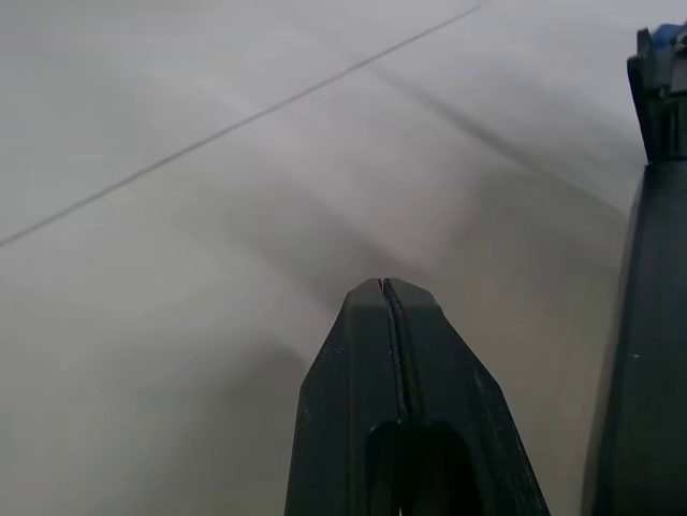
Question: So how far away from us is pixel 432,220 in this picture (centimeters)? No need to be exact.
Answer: Somewhere near 17 centimeters.

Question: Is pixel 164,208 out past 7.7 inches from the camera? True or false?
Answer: false

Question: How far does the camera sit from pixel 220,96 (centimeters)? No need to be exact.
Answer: Estimated at 19 centimeters.

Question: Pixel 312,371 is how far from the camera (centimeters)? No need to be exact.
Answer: It's about 7 centimeters away.

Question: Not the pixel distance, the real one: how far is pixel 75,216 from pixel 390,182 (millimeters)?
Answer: Roughly 114 millimeters in a straight line.

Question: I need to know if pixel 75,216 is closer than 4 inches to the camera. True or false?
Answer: false

